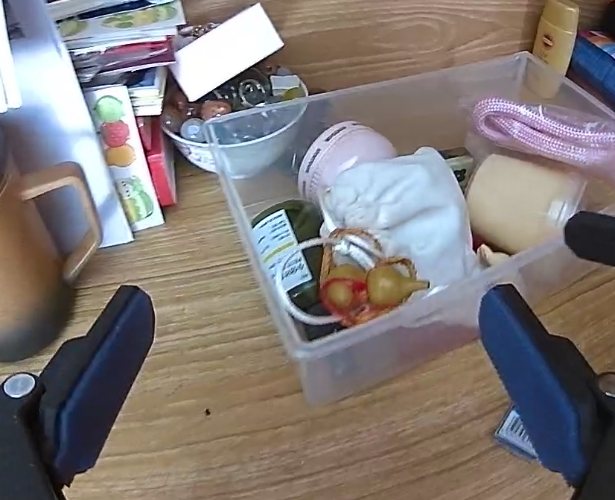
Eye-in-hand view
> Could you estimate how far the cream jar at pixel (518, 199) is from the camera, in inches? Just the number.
9.3
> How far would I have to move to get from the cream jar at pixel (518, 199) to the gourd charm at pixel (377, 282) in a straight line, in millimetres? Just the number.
114
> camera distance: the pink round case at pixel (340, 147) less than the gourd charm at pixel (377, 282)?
No.
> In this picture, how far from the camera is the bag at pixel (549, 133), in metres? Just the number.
0.227
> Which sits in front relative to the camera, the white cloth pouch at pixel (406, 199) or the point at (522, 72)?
white cloth pouch at pixel (406, 199)
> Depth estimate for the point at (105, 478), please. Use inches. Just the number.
7.6
